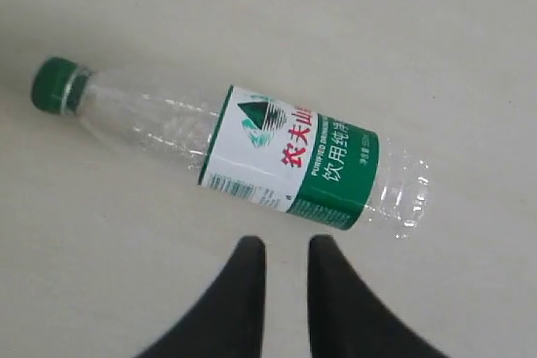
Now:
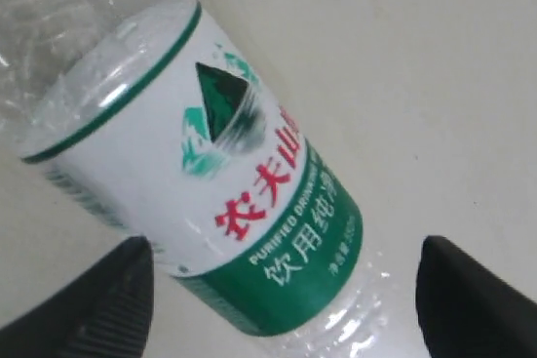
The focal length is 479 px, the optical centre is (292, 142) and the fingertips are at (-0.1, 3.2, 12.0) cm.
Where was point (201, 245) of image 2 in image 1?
[286, 178]
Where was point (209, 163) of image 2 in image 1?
[264, 138]
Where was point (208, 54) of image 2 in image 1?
[241, 99]
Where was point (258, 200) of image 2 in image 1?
[297, 144]
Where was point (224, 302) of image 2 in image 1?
[320, 207]
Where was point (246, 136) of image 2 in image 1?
[275, 121]
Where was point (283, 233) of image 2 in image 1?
[320, 154]
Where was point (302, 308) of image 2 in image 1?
[360, 190]
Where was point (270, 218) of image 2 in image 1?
[309, 150]
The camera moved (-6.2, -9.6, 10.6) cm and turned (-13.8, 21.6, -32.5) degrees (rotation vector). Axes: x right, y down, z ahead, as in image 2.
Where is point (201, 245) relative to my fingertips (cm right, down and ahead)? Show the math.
In image 1: (286, 178)
Lens distortion: small
With the camera's turn undone = (286, 178) rotated by (13.8, -21.6, 32.5) degrees = (117, 1)
Parallax in y = 1 - 245 = -244 px
Pixels from centre = 1 - 142 = -141 px
Depth = (focal length · move down - pixels from centre · move ahead) / parallax = (479 · (-9.6) - (-141) · 10.6) / (-244) = (-4598.4 - (-1494.6)) / (-244) = -3103.8 / (-244) = 12.7 cm
Right of the camera = (x - centre x) · depth / focal length = (201 - 292) · 12.7 / 479 = -2.4 cm
Down from the camera = (y - centre y) · depth / focal length = (245 - 142) · 12.7 / 479 = 2.7 cm
Offset = (right, down, depth) - fingertips = (-2.4, 2.7, 12.7) - (-0.1, 3.2, 12.0) = (-2.3, -0.5, 0.7) cm
Between the fingers? maybe
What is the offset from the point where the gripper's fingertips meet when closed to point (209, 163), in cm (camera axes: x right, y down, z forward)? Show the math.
In image 1: (264, 138)
Lens distortion: small
With the camera's turn undone = (264, 138) rotated by (13.8, -21.6, 32.5) degrees = (117, -53)
Parallax in y = -53 - 163 = -216 px
Pixels from centre = -53 - 142 = -195 px
Depth = (focal length · move down - pixels from centre · move ahead) / parallax = (479 · (-9.6) - (-195) · 10.6) / (-216) = (-4598.4 - (-2067)) / (-216) = -2531.4 / (-216) = 11.7 cm
Right of the camera = (x - centre x) · depth / focal length = (209 - 292) · 11.7 / 479 = -2.0 cm
Down from the camera = (y - centre y) · depth / focal length = (163 - 142) · 11.7 / 479 = 0.5 cm
Offset = (right, down, depth) - fingertips = (-2.0, 0.5, 11.7) - (-0.1, 3.2, 12.0) = (-1.9, -2.7, -0.3) cm
Between the fingers? no
